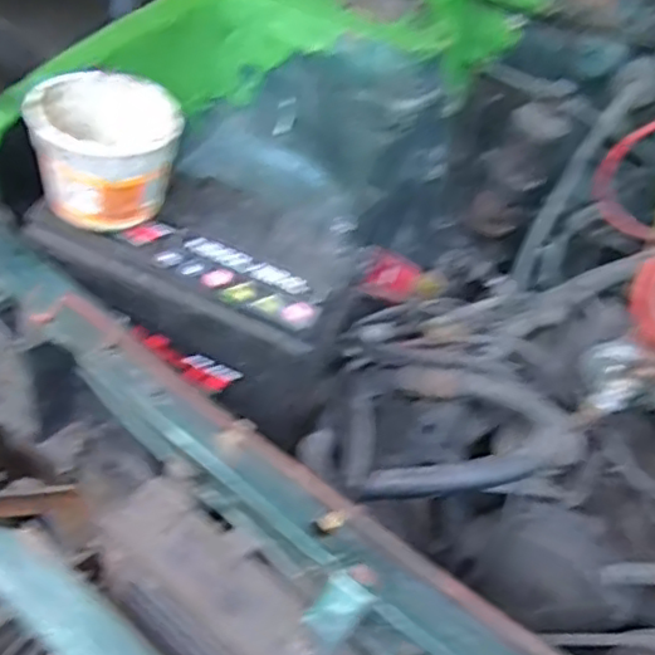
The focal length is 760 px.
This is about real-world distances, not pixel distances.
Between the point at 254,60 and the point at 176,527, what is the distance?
0.48m

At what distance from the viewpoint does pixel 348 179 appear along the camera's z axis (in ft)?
2.59

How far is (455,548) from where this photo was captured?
0.73m

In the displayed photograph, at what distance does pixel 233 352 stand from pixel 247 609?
0.638 feet

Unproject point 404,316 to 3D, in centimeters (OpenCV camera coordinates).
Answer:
(8.1, -1.1, 83.3)

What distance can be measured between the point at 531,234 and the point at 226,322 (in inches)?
15.29

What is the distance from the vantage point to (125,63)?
68.7 centimetres

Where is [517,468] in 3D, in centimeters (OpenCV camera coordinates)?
(13.7, 10.3, 56.0)

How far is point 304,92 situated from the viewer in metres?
0.77

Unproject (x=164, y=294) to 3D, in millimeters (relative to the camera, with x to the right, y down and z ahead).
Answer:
(-122, -24, 560)

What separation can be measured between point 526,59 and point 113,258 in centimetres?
59.9

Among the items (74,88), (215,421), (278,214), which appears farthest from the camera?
(278,214)

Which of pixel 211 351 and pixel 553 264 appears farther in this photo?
pixel 553 264

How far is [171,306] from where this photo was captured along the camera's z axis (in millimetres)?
564

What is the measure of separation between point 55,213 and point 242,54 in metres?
0.31

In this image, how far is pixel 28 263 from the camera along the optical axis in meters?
0.54

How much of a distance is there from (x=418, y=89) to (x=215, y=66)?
196mm

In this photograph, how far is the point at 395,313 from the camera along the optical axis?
83.2 cm

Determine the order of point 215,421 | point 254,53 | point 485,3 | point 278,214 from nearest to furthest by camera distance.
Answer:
point 215,421 < point 278,214 < point 254,53 < point 485,3

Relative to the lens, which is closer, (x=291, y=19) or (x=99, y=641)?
(x=99, y=641)

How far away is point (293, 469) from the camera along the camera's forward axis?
46.4 centimetres

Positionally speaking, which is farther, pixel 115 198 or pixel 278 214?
pixel 278 214

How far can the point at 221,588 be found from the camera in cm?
47.2
